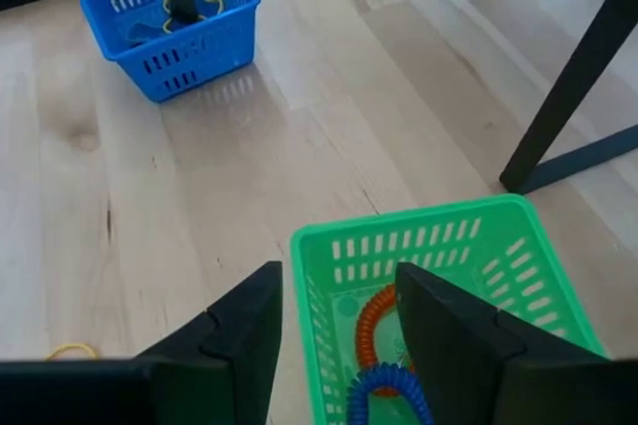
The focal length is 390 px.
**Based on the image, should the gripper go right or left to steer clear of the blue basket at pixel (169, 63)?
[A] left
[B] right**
[B] right

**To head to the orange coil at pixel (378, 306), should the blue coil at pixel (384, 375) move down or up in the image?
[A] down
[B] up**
[B] up

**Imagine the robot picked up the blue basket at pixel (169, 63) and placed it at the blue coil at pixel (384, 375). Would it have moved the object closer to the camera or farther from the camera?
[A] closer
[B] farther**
[A] closer

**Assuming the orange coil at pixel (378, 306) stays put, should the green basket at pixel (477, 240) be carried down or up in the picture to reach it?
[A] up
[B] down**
[B] down

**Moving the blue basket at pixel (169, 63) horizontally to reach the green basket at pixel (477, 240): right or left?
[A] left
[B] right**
[B] right

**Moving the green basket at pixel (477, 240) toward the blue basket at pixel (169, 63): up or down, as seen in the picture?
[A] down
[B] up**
[B] up

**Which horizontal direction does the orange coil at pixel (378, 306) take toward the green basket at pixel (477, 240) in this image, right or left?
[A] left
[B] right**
[B] right

